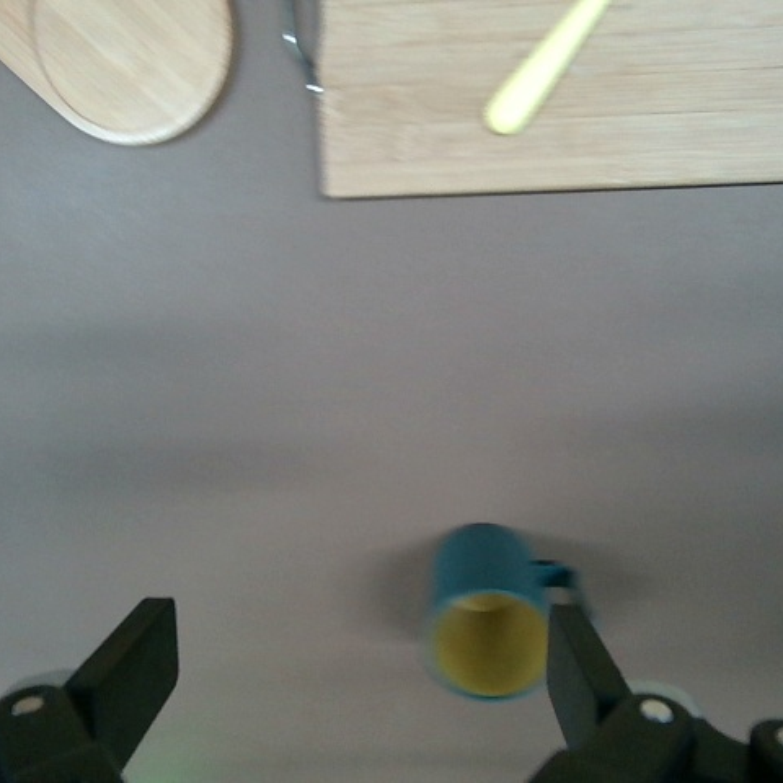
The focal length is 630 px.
In the direction the fingers point, how far is the dark teal cup ahead of the jaws in mm? A rough figure will do. Tell me briefly. Looks like 307 millimetres.
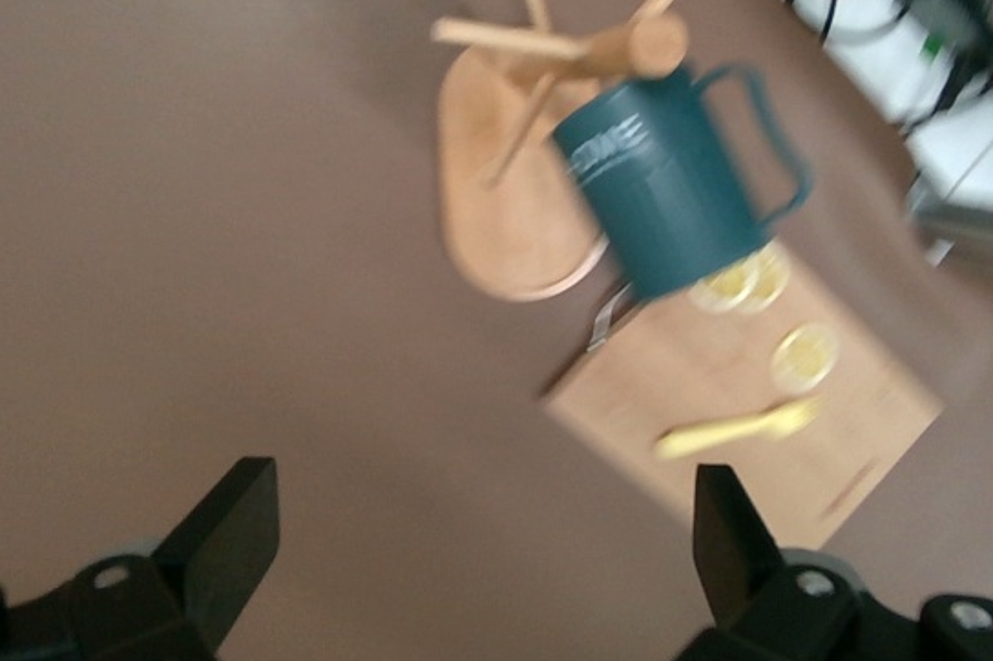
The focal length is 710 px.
In the direction the fingers point, how far is the cup ahead of the jaws in mm? A rough figure will do. Tell me briefly. Looks like 153 millimetres.
